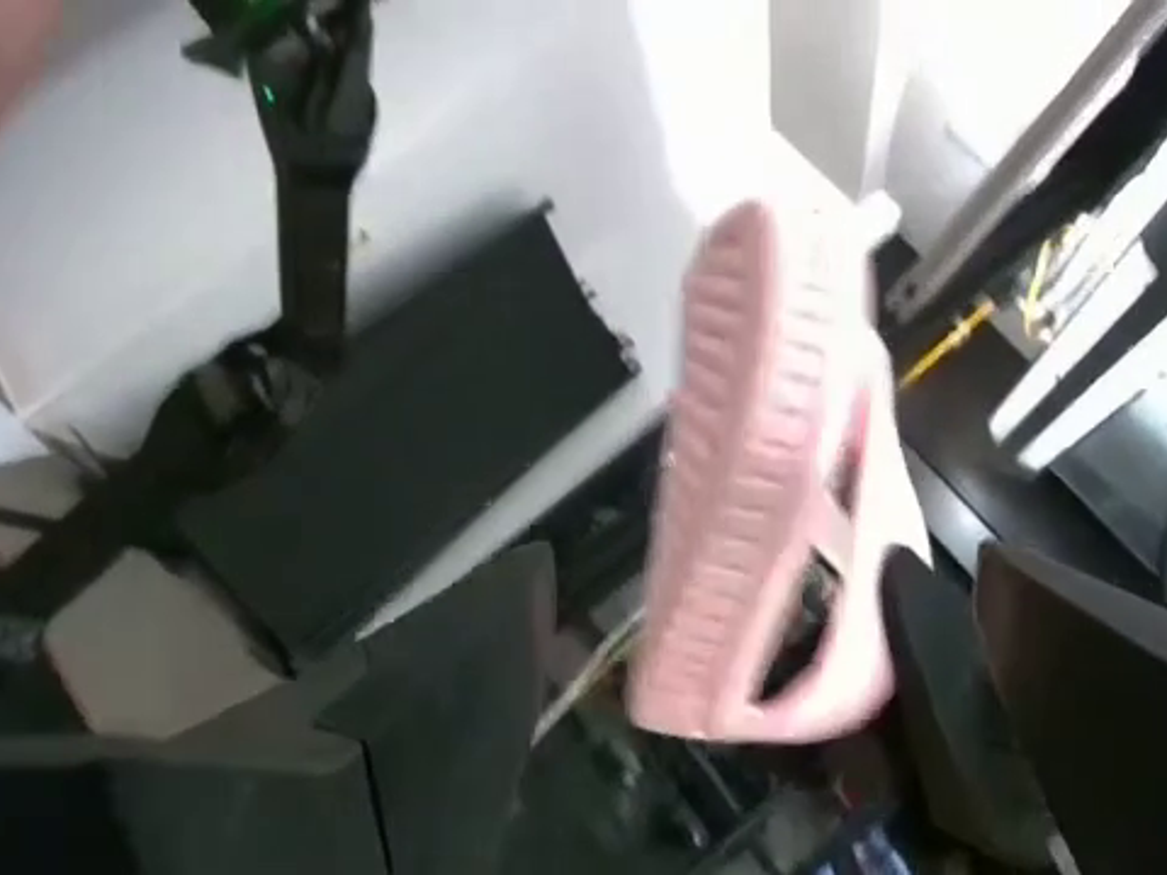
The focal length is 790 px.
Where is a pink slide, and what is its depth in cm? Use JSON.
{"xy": [779, 409], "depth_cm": 12.2}
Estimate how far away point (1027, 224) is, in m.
0.565
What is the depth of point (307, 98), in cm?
52.9
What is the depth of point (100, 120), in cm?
243.1
